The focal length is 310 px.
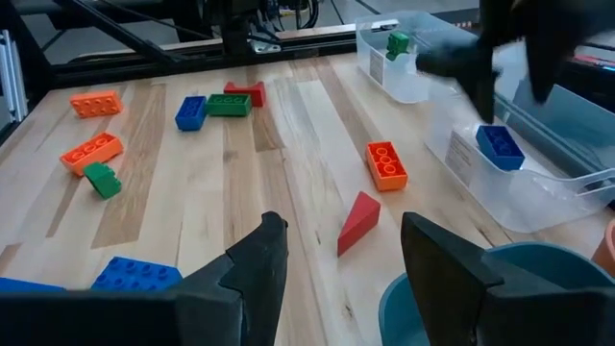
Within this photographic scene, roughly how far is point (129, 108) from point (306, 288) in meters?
0.443

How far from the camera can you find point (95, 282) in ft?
0.864

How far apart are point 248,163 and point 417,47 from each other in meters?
0.421

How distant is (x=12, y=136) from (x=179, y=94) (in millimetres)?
246

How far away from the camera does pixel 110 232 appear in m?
0.327

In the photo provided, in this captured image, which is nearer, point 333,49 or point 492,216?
point 492,216

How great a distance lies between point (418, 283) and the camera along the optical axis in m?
0.089

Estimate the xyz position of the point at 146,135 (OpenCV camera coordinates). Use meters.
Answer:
(-0.245, -0.059, 0.458)

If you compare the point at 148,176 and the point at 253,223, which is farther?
the point at 148,176

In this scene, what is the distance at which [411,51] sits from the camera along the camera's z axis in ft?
2.036

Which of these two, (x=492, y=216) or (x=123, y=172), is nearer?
(x=492, y=216)

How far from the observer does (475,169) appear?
329 mm

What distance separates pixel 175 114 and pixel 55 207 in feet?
0.687

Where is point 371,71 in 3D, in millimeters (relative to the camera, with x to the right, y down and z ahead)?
(103, -187, 559)

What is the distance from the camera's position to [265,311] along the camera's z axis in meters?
0.078

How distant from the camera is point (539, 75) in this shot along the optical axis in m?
0.308

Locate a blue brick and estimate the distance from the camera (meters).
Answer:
(500, 145), 0.370 meters

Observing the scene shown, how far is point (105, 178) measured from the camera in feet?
1.159
